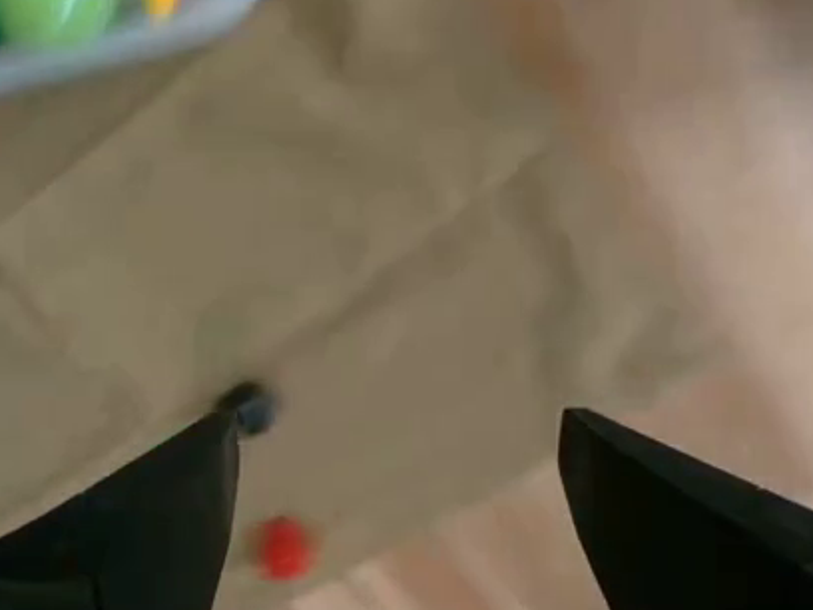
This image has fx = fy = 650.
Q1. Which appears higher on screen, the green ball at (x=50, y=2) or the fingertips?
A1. The green ball at (x=50, y=2)

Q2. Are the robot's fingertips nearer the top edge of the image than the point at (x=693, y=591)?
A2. Yes

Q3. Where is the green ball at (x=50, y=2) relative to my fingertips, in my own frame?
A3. Left by 106 millimetres, up by 81 millimetres, forward by 135 millimetres

